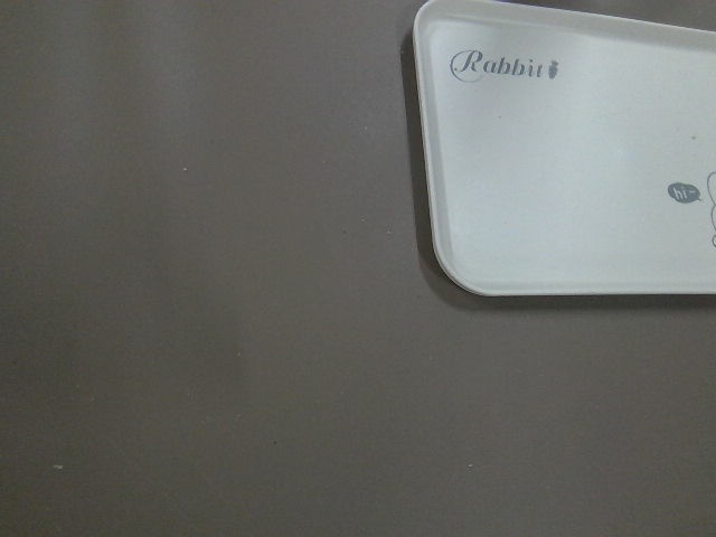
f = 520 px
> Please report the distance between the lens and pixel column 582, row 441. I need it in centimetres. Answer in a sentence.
Its depth is about 31.2 cm.
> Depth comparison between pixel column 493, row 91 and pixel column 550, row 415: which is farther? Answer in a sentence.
Pixel column 493, row 91 sits farther back.
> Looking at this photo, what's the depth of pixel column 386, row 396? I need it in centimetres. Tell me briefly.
About 29.4 cm.
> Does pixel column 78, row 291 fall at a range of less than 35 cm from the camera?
Yep.
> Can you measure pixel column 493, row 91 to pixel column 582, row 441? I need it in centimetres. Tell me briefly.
Best guess: 24.1 cm.
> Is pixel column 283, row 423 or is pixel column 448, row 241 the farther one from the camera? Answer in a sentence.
Pixel column 448, row 241 is further.
